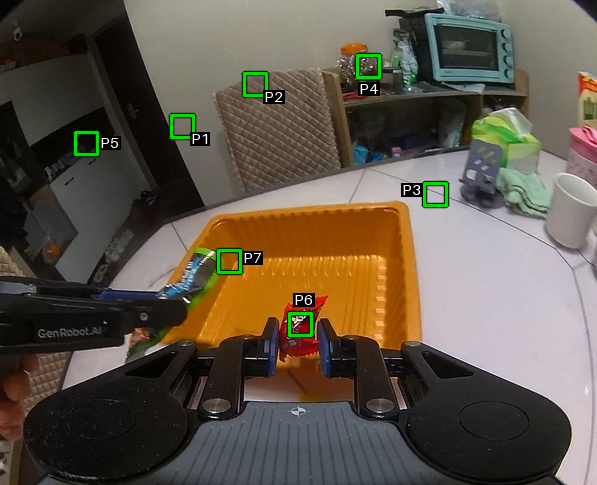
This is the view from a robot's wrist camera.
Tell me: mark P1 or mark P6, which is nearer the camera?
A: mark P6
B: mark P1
A
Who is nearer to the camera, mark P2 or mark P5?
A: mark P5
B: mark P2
B
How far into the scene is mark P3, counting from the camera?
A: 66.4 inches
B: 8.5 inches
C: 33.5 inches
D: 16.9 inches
D
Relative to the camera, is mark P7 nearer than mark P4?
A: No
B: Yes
B
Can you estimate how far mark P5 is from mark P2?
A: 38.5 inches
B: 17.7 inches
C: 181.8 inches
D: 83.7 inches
D
